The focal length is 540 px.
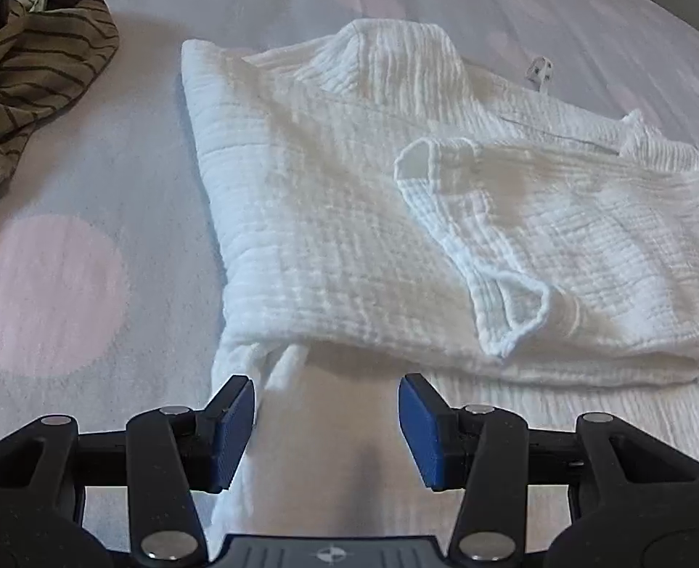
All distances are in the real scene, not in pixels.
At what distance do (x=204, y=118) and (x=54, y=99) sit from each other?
0.084m

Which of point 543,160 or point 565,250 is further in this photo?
point 543,160

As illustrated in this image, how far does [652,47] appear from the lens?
0.698m

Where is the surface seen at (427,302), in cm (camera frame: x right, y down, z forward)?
(3.2, 0.8, 22.2)

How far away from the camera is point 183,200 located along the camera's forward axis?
233 millimetres

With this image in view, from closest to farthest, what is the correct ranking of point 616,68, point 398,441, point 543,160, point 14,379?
point 14,379, point 398,441, point 543,160, point 616,68

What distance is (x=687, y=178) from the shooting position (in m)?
0.402

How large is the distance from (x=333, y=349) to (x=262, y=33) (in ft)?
0.799

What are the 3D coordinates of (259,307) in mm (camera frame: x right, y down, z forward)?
(-32, 8, 189)

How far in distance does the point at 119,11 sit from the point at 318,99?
16.0 cm

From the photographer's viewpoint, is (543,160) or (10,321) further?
(543,160)

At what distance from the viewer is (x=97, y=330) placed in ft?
0.610

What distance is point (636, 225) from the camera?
0.330 meters

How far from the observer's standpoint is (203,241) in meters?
0.224

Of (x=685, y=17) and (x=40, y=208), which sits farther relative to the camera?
(x=685, y=17)

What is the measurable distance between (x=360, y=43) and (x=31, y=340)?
0.871 ft

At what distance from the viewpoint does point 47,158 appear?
223mm

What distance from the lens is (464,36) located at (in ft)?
1.419

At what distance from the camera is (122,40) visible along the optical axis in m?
0.289

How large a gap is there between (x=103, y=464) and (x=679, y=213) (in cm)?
42.8

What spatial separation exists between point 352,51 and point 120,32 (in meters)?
0.151

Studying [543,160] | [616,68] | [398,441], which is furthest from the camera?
[616,68]

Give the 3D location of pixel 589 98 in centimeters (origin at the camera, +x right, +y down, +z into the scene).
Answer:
(22.7, -17.2, 45.2)
